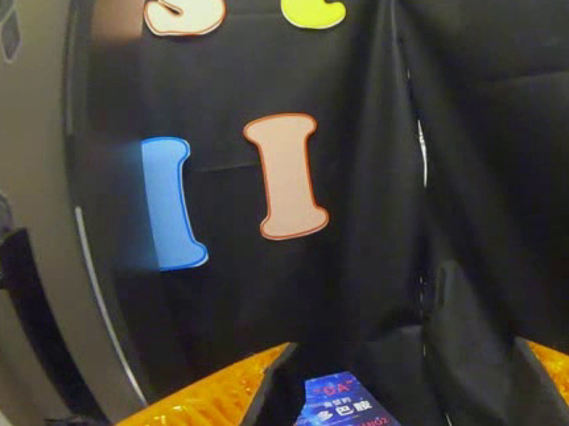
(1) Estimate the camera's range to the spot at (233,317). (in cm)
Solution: Somewhere near 89.5 centimeters.
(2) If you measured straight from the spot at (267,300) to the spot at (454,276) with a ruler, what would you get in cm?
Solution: Roughly 42.1 centimeters in a straight line.
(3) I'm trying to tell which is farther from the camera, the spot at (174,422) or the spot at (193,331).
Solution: The more distant is the spot at (193,331).
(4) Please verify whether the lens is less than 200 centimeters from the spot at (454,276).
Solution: yes
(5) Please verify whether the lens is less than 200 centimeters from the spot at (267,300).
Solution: yes
